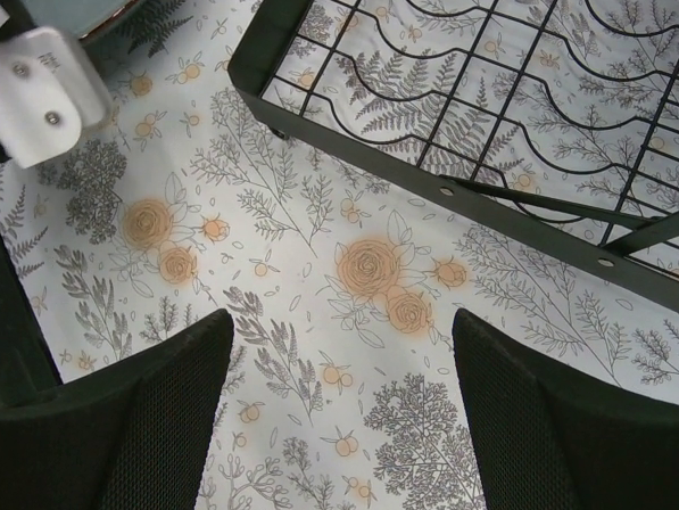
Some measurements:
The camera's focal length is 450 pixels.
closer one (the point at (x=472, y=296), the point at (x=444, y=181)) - The point at (x=444, y=181)
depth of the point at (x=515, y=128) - 12.4in
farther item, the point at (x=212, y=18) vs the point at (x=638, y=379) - The point at (x=212, y=18)
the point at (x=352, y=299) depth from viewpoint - 12.2in
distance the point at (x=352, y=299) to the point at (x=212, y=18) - 10.1in
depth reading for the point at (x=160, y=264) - 13.1in
